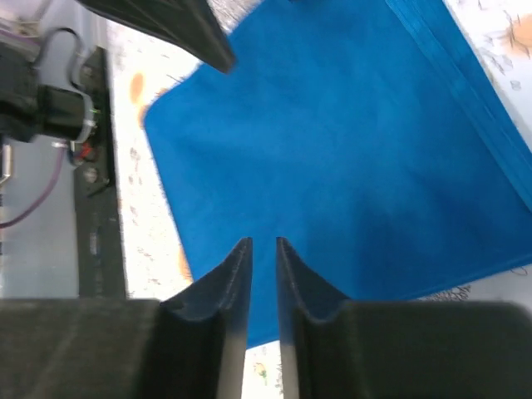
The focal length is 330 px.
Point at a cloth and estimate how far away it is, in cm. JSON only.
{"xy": [357, 137], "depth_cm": 20.3}
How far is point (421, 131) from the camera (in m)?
0.18
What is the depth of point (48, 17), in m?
0.59
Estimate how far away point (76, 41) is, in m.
0.50
